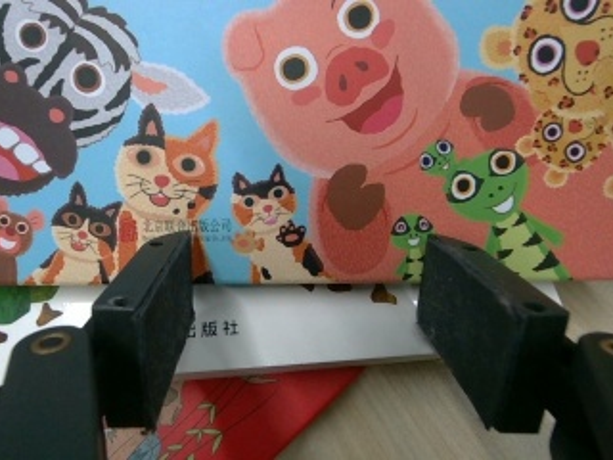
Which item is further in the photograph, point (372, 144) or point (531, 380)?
point (372, 144)

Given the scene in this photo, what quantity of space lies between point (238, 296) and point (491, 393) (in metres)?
0.061

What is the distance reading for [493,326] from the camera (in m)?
0.071

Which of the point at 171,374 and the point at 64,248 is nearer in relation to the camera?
the point at 171,374

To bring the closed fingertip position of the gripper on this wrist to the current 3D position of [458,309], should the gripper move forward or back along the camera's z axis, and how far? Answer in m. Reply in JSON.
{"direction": "back", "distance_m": 0.032}

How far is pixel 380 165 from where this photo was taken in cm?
10.6

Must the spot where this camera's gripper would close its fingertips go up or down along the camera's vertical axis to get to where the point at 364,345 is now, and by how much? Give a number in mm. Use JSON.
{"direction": "down", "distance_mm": 24}

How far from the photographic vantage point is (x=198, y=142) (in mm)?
99

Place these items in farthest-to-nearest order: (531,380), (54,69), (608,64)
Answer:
(608,64), (54,69), (531,380)

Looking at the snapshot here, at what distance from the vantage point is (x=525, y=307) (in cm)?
6.7

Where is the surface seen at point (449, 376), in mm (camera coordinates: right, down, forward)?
(40, 41, 122)

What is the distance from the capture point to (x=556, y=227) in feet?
0.386

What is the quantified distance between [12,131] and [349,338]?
98 millimetres

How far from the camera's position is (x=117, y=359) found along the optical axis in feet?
0.202

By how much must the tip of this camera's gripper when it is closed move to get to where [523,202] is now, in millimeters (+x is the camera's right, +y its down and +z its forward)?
(60, -14, 4)

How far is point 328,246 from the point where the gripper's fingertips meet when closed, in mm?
9

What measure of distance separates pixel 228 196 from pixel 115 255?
3.0 centimetres

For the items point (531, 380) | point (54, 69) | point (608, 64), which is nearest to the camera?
point (531, 380)

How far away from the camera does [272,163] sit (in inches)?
4.02

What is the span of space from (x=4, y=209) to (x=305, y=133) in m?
0.077

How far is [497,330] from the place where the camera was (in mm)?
70

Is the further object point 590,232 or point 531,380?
point 590,232

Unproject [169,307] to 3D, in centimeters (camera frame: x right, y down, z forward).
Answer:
(-2.5, 1.4, 7.3)

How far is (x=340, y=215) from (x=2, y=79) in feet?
0.286

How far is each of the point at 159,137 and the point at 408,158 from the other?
61 millimetres

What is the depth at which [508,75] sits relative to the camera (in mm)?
109

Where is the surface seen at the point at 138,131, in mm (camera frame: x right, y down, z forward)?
(-40, -24, 97)
